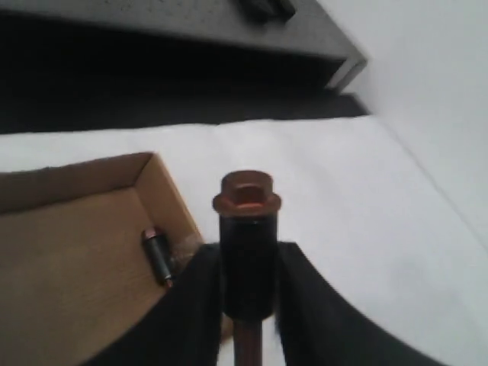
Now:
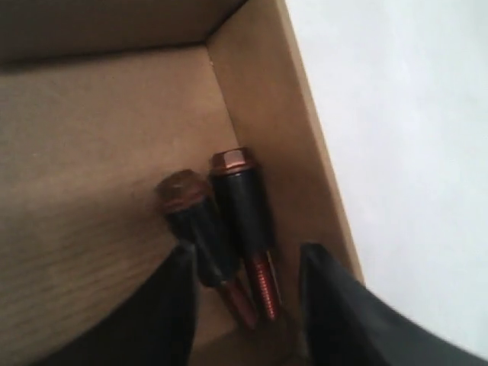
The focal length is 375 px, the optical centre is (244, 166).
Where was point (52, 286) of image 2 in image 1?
[65, 309]
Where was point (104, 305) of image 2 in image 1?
[96, 320]
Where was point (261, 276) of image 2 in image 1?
hidden
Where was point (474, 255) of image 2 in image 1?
[359, 283]
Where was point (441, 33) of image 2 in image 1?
[303, 143]
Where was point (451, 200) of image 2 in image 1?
[332, 245]
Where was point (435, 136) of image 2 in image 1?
[310, 205]
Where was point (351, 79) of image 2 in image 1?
hidden
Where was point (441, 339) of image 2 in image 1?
on the gripper
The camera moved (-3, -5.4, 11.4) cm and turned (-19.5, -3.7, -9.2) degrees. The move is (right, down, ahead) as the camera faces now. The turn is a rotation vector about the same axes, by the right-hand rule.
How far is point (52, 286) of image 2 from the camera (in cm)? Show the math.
In image 1: (65, 309)
Lens distortion: small
Corrected for the turn = (65, 309) rotated by (19.5, 3.7, 9.2) degrees = (94, 148)
Shift in y = 148 − 286 = -138 px
Pixels from centre = 148 − 166 = -18 px
Depth = (focal length × move down − pixels from centre × move ahead) / shift = (375 × (-5.4) − (-18) × 11.4) / (-138) = (-2025 − (-205.2)) / (-138) = -1819.8 / (-138) = 13.2 cm
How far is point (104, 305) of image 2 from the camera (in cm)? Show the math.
In image 1: (96, 320)
Lens distortion: small
Corrected for the turn = (96, 320) rotated by (19.5, 3.7, 9.2) degrees = (121, 162)
Shift in y = 162 − 305 = -143 px
Pixels from centre = 162 − 166 = -4 px
Depth = (focal length × move down − pixels from centre × move ahead) / shift = (375 × (-5.4) − (-4) × 11.4) / (-143) = (-2025 − (-45.6)) / (-143) = -1979.4 / (-143) = 13.8 cm
